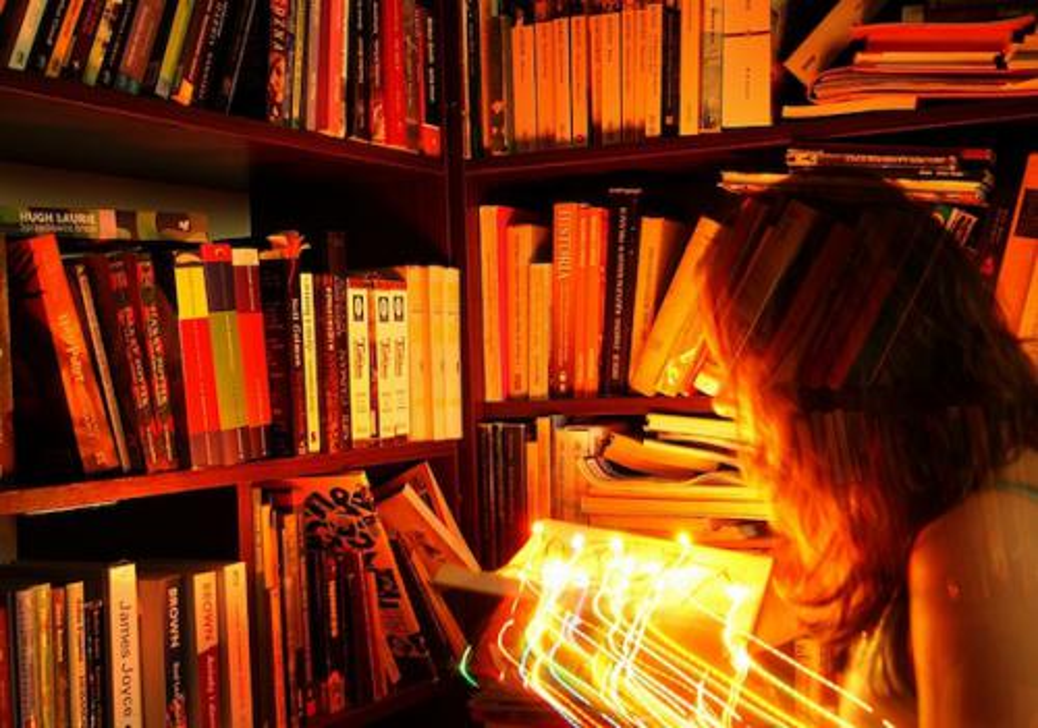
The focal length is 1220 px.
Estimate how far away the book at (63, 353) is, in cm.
148.6
